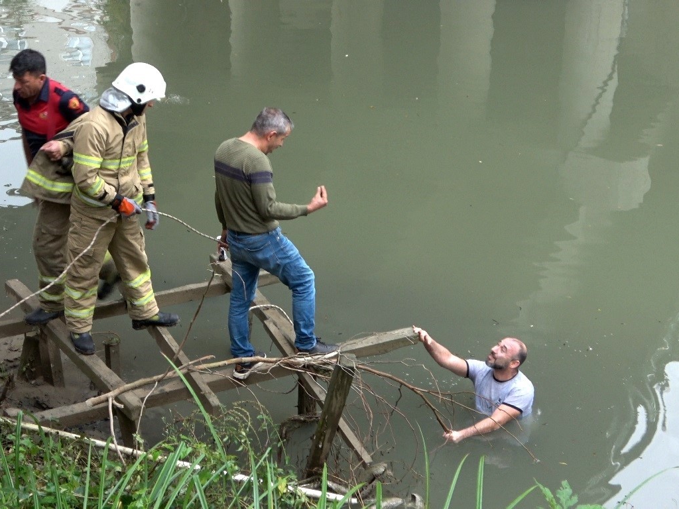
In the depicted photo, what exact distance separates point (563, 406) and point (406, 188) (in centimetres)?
362

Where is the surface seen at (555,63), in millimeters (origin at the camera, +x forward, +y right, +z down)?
(13323, 3274, -2896)

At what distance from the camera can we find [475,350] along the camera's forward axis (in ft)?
21.8

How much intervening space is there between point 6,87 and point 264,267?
816cm

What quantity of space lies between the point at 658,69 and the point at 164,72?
7346 millimetres

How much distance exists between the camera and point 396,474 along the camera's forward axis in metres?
5.50

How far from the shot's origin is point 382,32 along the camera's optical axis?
15.1 m

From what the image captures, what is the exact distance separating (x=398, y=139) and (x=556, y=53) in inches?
186

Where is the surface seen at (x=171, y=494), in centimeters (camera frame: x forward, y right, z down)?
(372, -73, 104)

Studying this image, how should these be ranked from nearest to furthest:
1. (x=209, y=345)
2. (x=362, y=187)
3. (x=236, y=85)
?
(x=209, y=345)
(x=362, y=187)
(x=236, y=85)

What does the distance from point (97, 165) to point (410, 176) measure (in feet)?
16.4

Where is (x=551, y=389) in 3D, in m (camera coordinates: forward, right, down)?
(6.28, 1.51, 0.97)

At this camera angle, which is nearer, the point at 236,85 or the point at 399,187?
the point at 399,187

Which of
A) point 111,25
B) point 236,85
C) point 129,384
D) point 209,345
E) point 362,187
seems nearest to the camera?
point 129,384

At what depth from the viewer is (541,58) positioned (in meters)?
13.6

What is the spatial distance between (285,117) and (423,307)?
8.48 ft

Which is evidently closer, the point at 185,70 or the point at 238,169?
the point at 238,169

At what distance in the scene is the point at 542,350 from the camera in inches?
264

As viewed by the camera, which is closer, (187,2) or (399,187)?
(399,187)

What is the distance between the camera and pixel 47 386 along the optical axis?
6.09 metres

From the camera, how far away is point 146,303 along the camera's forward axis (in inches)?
222

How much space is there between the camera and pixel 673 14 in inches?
609

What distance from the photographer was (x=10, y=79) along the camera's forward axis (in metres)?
12.2
